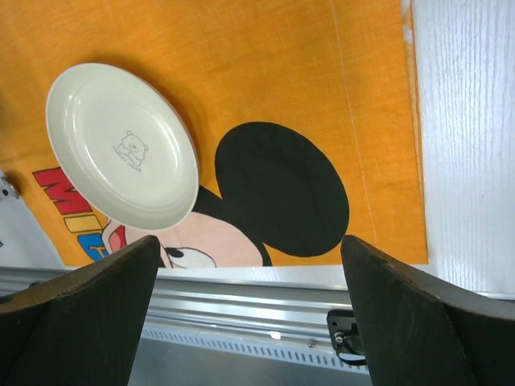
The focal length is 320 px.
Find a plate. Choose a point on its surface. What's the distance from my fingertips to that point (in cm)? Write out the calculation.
Where the fingertips would meet: at (249, 238), depth ≈ 14.9 cm
Plate: at (122, 145), depth ≈ 36.7 cm
Ahead = object depth - fingertip depth = 36.7 - 14.9 = 21.8 cm
Right of the fingertips ≈ -15.4 cm
Down from the fingertips ≈ -7.9 cm
Straight-line distance = sqrt(ahead^2 + right^2 + down^2) = sqrt(21.8^2 + (-15.4)^2 + (-7.9)^2) = 27.8 cm
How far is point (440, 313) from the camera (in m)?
0.071
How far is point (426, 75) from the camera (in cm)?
23.7
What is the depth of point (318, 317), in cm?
40.9
